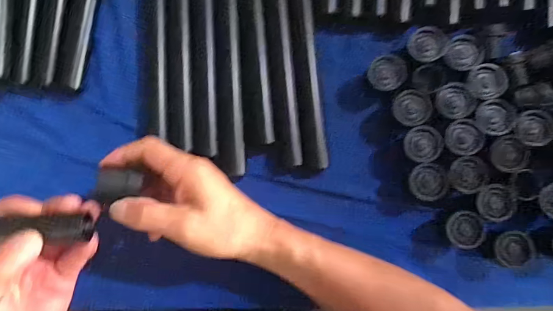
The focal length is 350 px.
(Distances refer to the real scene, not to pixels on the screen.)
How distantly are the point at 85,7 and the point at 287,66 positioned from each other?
0.726ft

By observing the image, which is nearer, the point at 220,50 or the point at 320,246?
the point at 320,246

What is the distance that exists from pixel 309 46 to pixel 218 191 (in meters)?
0.177

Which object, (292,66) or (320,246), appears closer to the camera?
(320,246)

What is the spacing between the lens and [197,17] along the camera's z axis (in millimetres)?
364

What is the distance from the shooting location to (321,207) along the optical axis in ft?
1.234

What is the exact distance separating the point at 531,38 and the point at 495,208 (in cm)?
16.7

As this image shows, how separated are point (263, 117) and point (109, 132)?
16.3 centimetres

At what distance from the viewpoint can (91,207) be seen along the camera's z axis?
0.934 feet

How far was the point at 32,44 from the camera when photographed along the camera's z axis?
14.22 inches

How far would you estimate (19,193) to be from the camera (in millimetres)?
369

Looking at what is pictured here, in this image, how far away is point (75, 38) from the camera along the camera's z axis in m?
0.365

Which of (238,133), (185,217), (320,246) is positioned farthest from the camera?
(238,133)

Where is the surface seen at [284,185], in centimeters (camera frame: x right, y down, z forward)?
(0.8, 3.1, 36.7)

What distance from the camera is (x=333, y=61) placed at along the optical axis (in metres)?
0.355

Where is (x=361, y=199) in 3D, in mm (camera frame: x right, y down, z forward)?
(88, 46, 364)

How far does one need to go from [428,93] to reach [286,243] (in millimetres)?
195

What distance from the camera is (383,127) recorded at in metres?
0.339

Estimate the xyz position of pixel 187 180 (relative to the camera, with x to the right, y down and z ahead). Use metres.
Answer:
(-0.070, 0.019, 0.277)

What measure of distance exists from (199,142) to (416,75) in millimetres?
221

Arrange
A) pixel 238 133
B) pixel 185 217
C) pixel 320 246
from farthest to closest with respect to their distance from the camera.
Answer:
pixel 238 133, pixel 320 246, pixel 185 217

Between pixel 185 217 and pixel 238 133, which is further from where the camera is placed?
pixel 238 133

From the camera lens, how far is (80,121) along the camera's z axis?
1.201ft
